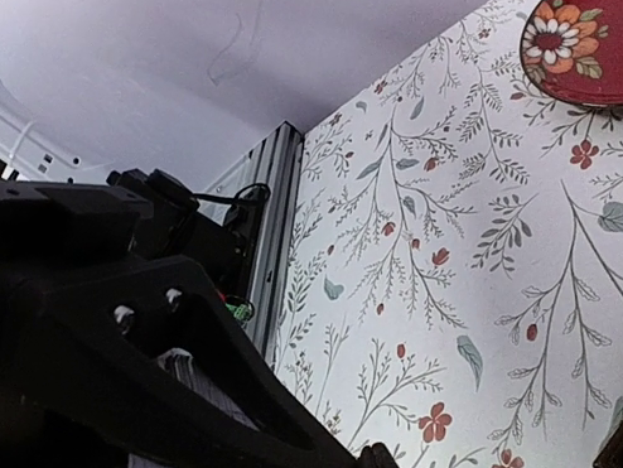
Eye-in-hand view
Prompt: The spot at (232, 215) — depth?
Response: I'd estimate 48.5 cm.

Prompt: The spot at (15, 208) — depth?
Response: I'd estimate 7.2 cm.

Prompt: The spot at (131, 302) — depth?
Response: I'd estimate 8.4 cm.

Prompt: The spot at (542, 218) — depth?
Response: I'd estimate 20.6 cm.

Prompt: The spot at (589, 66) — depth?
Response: I'd estimate 21.5 cm.

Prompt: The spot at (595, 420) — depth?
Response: I'd estimate 13.6 cm.

